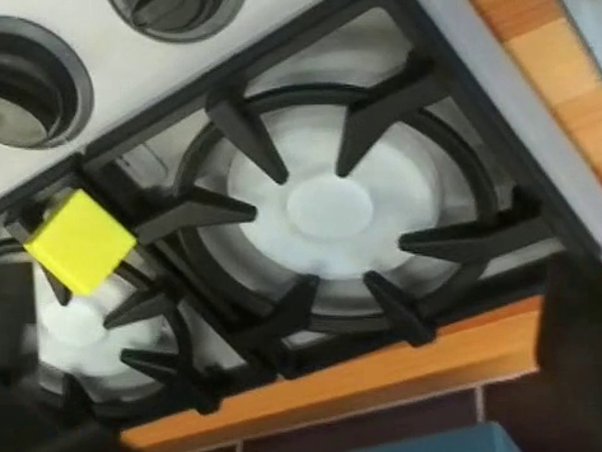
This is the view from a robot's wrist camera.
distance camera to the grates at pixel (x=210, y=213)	340 mm.
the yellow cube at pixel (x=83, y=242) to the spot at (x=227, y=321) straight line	76 mm.
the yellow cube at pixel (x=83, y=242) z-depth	341 mm.
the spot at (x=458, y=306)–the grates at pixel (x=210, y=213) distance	100 mm.
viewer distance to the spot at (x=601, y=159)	349 mm.
